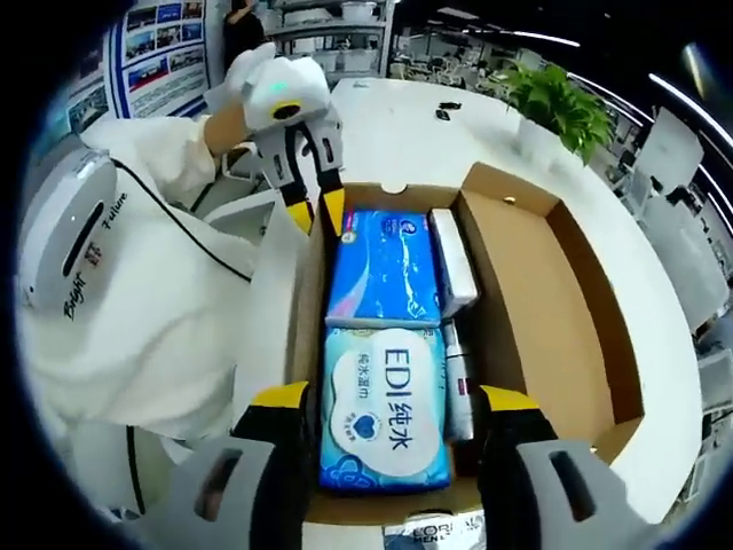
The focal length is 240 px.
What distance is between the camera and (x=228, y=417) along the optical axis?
8.56 inches

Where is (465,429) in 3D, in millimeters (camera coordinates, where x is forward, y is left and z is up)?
(169, -68, -127)

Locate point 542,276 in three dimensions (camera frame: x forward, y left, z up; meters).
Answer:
(0.207, -0.159, 0.003)

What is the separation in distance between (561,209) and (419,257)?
22.6cm

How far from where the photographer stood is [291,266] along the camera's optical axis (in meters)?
0.290

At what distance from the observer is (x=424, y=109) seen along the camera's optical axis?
0.722 m

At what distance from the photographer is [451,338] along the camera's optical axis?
219 mm

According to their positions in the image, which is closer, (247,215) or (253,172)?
(247,215)

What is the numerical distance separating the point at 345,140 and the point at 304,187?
365mm

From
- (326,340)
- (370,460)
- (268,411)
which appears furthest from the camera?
(326,340)

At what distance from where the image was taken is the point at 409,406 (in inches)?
5.84

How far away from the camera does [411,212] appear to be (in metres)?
0.274

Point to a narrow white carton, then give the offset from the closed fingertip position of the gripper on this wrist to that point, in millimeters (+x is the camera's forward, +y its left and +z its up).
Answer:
(455, 261), offset (97, -56, 73)

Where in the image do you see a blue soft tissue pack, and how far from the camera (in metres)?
(384,269), 0.220 metres

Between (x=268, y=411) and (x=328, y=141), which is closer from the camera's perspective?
(x=268, y=411)

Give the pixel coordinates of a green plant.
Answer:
[561,103]

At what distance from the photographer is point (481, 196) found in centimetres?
26.1

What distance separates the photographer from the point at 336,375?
0.160m

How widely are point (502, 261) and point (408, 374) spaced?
0.416 feet

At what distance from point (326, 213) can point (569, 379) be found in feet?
0.929
